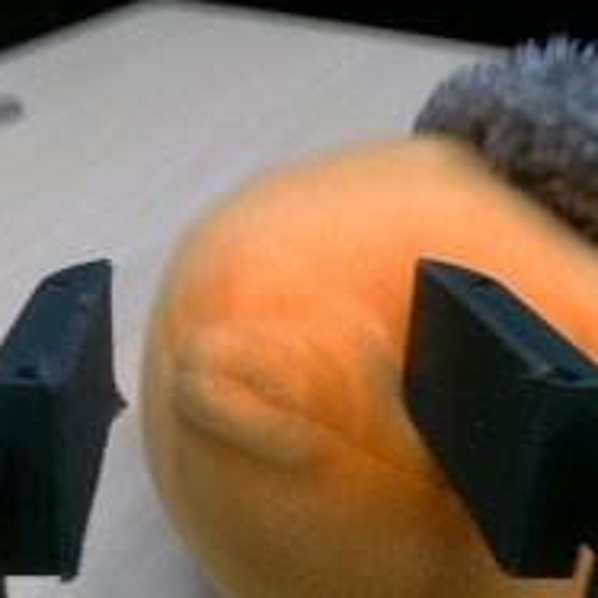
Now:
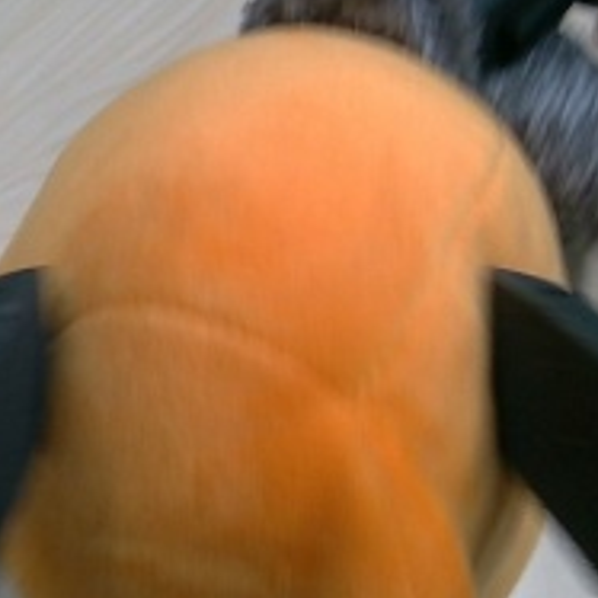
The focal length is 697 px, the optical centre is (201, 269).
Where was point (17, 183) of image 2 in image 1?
hidden
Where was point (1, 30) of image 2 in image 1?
[263, 160]
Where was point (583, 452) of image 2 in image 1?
on the gripper
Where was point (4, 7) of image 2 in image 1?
[267, 140]
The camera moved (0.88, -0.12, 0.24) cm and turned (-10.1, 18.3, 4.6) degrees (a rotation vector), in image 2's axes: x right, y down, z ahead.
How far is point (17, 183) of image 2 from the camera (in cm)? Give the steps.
Match in image 1: hidden, so can't triangulate
Depth by eye ≈ 25.9 cm
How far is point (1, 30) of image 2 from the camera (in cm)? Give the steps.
Match in image 1: (263, 160)
Lens distortion: small
Corrected for the turn = (263, 160) rotated by (10.1, -18.3, -4.6) degrees = (20, 28)
Shift in x = 20 - 1 = 19 px
Pixels from centre = 20 - 201 = -181 px
Depth = (focal length · move right - pixels from centre · move ahead) / shift = (697 · 0.88 - (-181) · 0.24) / 19 = (613.36 - (-43.44)) / 19 = 656.8 / 19 = 34.6 cm
